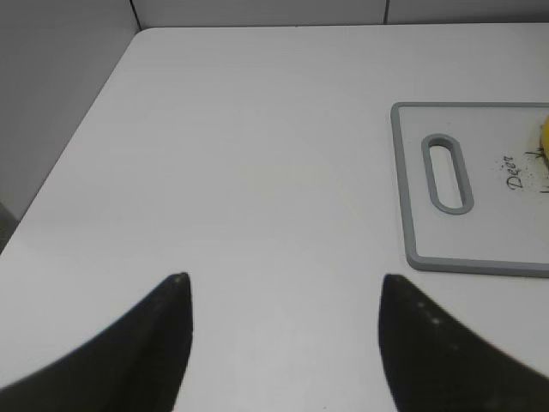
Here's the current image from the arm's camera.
Q: For alignment with the handle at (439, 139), what lateral step should the arm take? Reply in plain English.
A: My estimate is 17.8 cm right.
